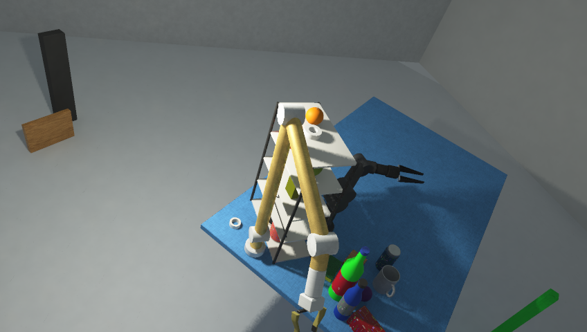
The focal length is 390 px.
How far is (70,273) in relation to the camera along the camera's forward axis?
2.218 m

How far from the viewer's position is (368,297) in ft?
4.923

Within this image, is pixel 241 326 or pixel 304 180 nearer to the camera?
pixel 304 180

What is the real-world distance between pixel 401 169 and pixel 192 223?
60.15 inches

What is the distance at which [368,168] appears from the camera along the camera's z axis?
1.781m

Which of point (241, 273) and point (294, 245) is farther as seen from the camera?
point (241, 273)

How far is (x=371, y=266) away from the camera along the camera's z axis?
1673 mm

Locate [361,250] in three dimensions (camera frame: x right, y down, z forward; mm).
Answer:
(236, 294, 1336)

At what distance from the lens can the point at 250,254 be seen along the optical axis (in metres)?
1.542

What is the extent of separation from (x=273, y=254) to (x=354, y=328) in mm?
419

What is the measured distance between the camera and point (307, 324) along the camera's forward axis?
2362mm

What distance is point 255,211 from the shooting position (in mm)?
1722

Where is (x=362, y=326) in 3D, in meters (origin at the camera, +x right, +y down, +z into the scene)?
(0.247, 0.574, 1.382)

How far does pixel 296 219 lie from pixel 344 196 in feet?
0.860

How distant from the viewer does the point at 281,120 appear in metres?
1.164

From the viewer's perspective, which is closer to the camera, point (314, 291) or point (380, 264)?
point (314, 291)

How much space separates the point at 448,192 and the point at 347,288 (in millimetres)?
1058
